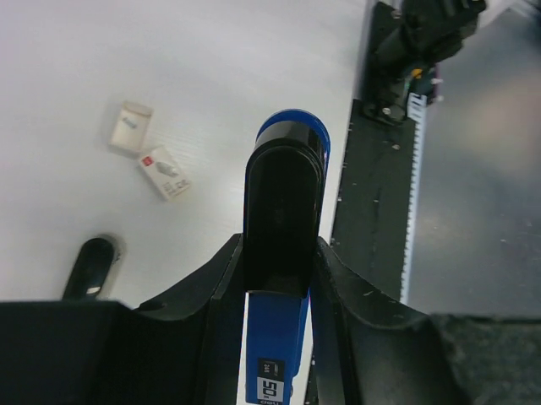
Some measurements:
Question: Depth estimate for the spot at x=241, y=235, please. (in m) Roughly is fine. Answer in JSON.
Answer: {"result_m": 0.14}

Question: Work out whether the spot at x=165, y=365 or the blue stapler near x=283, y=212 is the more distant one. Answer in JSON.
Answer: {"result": "blue stapler near x=283, y=212"}

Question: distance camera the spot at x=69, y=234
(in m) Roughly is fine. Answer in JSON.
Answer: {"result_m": 0.32}

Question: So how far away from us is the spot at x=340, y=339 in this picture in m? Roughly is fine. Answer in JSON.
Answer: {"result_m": 0.06}

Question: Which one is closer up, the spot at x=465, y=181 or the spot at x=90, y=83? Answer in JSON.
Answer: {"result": "spot at x=90, y=83"}

